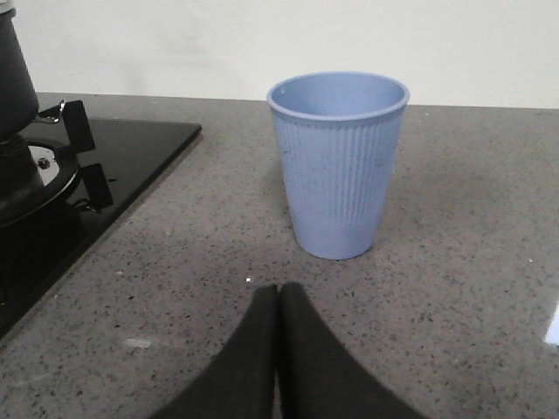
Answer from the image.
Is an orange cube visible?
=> No
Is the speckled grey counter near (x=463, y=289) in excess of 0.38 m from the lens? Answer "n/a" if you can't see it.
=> No
